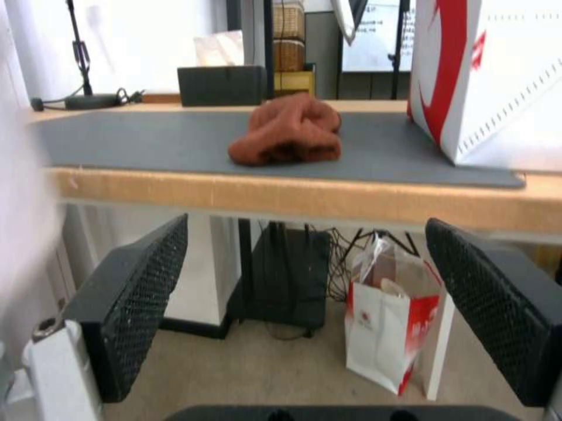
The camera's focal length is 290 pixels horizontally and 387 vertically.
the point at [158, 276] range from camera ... 9 cm.
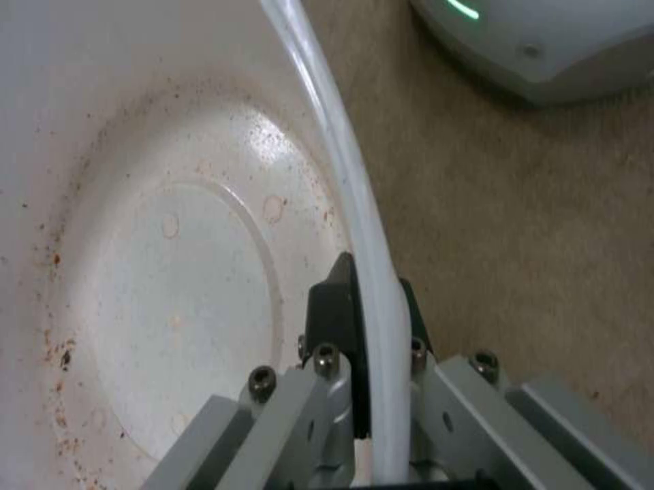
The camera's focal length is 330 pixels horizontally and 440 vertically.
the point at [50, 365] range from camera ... 19 cm.
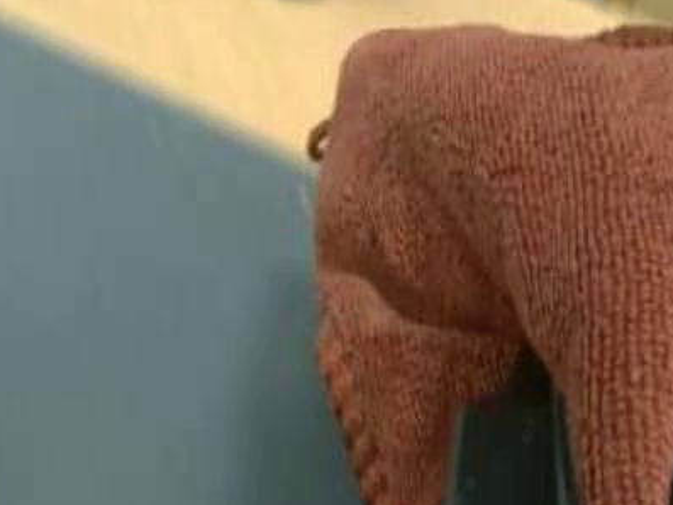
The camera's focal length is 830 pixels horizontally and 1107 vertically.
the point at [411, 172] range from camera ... 15 cm.
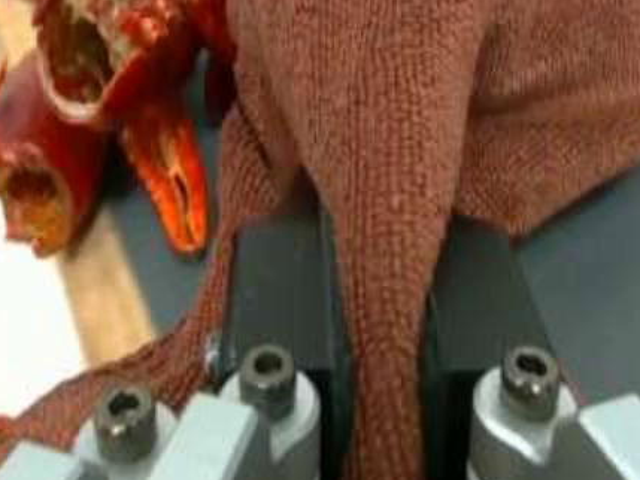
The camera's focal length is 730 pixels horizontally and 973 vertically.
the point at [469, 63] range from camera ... 12 cm.
